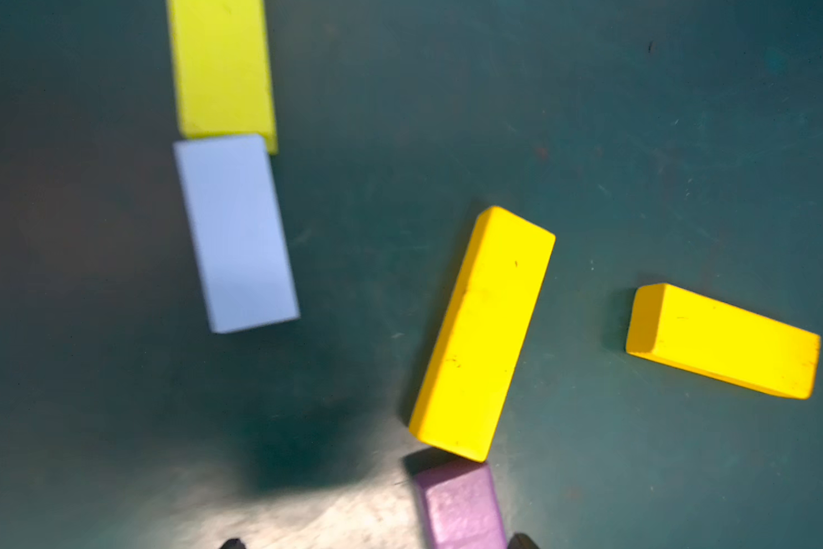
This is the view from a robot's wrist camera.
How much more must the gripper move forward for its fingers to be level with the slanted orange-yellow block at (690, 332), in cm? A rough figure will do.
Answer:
8
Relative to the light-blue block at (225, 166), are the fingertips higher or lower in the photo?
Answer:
Lower.
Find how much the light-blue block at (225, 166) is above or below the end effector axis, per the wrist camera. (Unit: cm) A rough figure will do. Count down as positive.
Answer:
-8
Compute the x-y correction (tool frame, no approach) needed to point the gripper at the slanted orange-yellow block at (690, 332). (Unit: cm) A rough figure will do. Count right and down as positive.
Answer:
[13, -1]
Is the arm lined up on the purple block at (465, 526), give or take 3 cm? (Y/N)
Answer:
N.
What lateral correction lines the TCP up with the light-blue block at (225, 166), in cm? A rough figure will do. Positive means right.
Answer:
-5
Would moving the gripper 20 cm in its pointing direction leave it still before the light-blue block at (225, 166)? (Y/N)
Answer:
N.
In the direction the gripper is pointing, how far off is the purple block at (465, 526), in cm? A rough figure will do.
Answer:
3
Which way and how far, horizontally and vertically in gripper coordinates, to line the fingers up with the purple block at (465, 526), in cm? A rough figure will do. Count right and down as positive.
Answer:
[3, 4]
